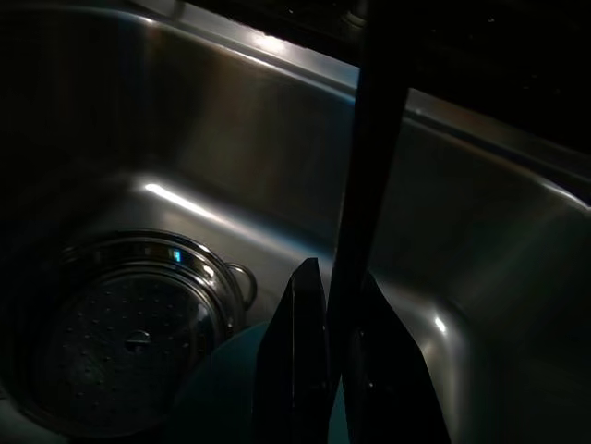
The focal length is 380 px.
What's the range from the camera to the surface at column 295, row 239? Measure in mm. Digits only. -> 380
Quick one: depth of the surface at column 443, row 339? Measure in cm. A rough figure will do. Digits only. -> 34
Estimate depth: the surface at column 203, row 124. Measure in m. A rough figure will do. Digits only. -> 0.35
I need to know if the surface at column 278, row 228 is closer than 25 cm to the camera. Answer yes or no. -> no
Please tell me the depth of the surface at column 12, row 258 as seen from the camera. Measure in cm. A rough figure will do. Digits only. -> 34
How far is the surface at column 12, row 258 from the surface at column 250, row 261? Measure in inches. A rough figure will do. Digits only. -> 9
